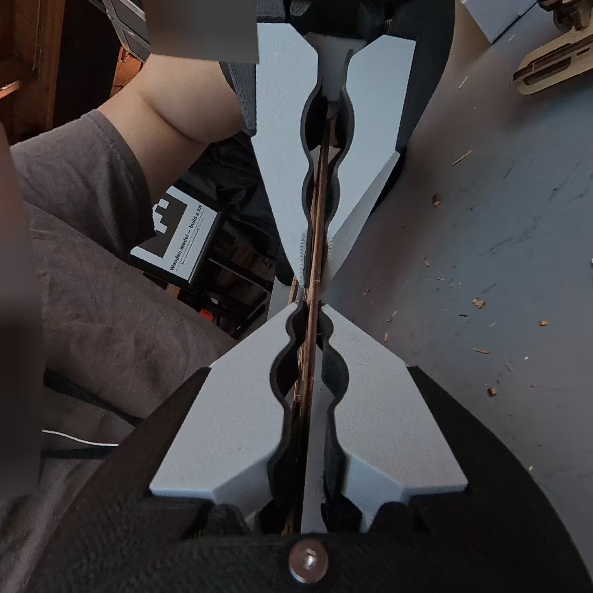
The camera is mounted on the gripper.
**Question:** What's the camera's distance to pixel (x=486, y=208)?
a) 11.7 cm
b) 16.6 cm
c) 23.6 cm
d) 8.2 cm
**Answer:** b) 16.6 cm

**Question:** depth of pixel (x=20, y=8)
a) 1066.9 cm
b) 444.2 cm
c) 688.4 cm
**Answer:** b) 444.2 cm

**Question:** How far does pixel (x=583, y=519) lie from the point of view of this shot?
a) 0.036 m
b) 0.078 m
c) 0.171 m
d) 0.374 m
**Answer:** b) 0.078 m

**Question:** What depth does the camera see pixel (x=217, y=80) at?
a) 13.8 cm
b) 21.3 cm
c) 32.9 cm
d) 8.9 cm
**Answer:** c) 32.9 cm

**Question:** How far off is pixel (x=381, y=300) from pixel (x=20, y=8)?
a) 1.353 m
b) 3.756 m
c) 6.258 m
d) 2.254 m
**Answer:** c) 6.258 m

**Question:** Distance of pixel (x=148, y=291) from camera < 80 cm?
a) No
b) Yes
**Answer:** b) Yes

